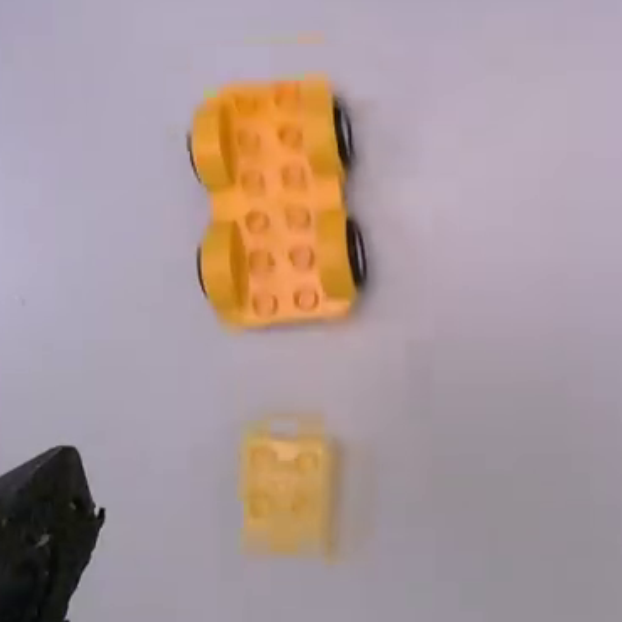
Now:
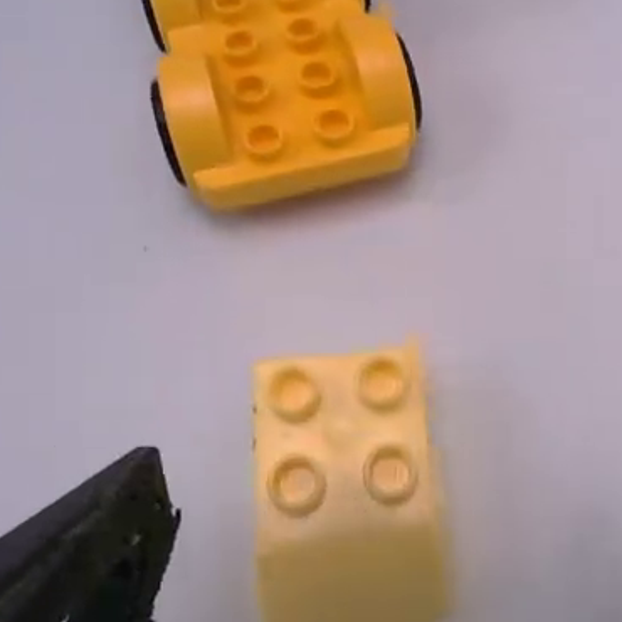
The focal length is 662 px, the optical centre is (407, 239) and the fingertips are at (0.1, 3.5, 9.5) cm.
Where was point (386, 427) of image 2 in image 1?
[304, 480]
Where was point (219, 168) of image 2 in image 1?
[235, 311]
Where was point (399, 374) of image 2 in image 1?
[315, 456]
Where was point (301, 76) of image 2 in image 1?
[288, 260]
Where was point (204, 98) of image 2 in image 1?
[226, 267]
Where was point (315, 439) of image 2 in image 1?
[270, 482]
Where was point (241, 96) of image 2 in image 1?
[251, 265]
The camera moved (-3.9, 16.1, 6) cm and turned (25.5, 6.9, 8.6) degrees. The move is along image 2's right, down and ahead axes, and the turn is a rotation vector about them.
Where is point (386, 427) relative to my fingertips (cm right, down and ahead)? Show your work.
Same point in image 1: (304, 480)
Lens distortion: small
Without the rotation = (304, 480) rotated by (-25.5, -6.9, -8.6) degrees = (247, 956)
Shift in y = 956 - 427 = 529 px
Pixels from centre = 956 - 239 = 717 px
Depth = (focal length * move down - pixels from centre * move ahead) / shift = (662 * 16.1 - 717 * 6) / 529 = (10658.2 - 4302) / 529 = 6356.2 / 529 = 12.0 cm
Right of the camera = (x - centre x) * depth / focal length = (386 - 407) * 12.0 / 662 = -0.4 cm
Down from the camera = (y - centre y) * depth / focal length = (427 - 239) * 12.0 / 662 = 3.4 cm
Offset = (right, down, depth) - fingertips = (-0.4, 3.4, 12.0) - (0.1, 3.5, 9.5) = (-0.5, -0.1, 2.5) cm
Between the fingers? no
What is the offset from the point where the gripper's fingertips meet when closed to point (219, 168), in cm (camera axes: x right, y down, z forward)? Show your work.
Same point in image 1: (235, 311)
Lens distortion: small
Without the rotation = (235, 311) rotated by (-25.5, -6.9, -8.6) degrees = (146, 699)
Shift in y = 699 - 168 = 531 px
Pixels from centre = 699 - 239 = 460 px
Depth = (focal length * move down - pixels from centre * move ahead) / shift = (662 * 16.1 - 460 * 6) / 531 = (10658.2 - 2760) / 531 = 7898.2 / 531 = 14.9 cm
Right of the camera = (x - centre x) * depth / focal length = (219 - 407) * 14.9 / 662 = -4.2 cm
Down from the camera = (y - centre y) * depth / focal length = (168 - 239) * 14.9 / 662 = -1.6 cm
Offset = (right, down, depth) - fingertips = (-4.2, -1.6, 14.9) - (0.1, 3.5, 9.5) = (-4.3, -5.1, 5.4) cm
Between the fingers? no
